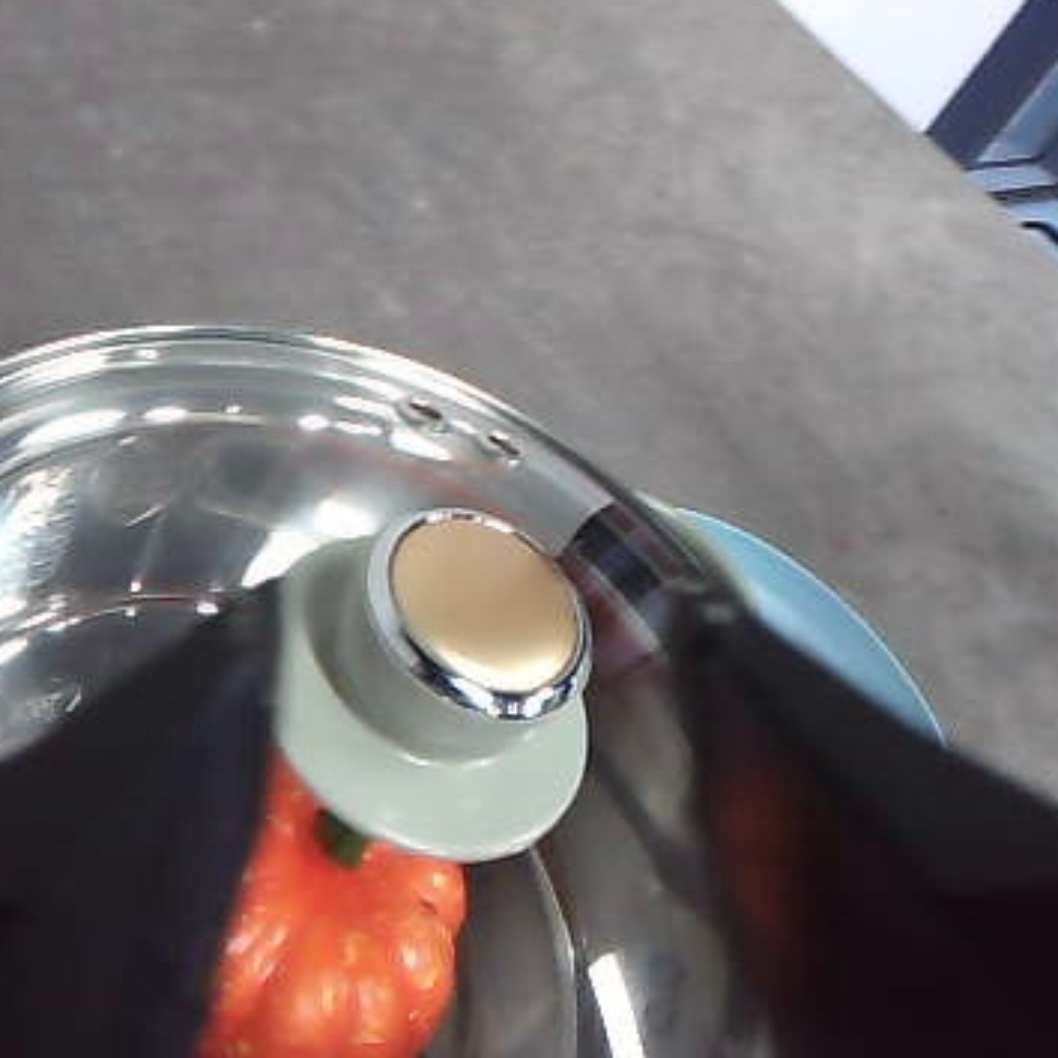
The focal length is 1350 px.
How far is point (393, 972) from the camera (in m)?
0.284
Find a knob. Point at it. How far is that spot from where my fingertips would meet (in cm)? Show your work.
Where the fingertips would meet: at (479, 616), depth ~ 13.3 cm
Knob: at (464, 644), depth ~ 23.7 cm
Ahead = object depth - fingertip depth = 23.7 - 13.3 = 10.4 cm
Right of the fingertips ~ -0.3 cm
Down from the fingertips ~ 2.6 cm
Distance = sqrt(ahead**2 + right**2 + down**2) = sqrt(10.4**2 + (-0.3)**2 + 2.6**2) = 10.7 cm
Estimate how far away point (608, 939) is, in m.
0.367
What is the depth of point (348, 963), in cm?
27.8
